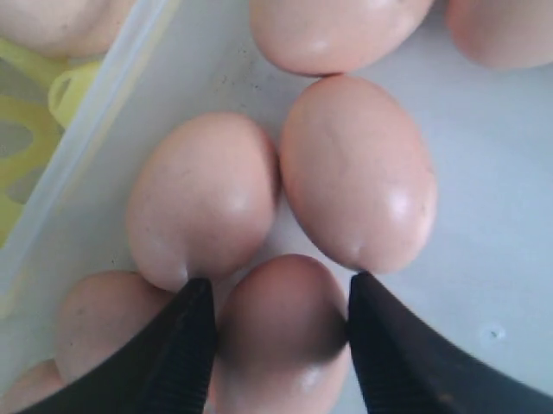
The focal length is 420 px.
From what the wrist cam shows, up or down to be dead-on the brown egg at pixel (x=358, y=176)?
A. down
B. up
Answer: B
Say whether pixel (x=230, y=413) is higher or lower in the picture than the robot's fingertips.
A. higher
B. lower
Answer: B
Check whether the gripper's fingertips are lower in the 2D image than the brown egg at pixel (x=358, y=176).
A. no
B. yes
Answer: B
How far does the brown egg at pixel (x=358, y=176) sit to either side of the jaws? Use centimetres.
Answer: right: 1.9 centimeters
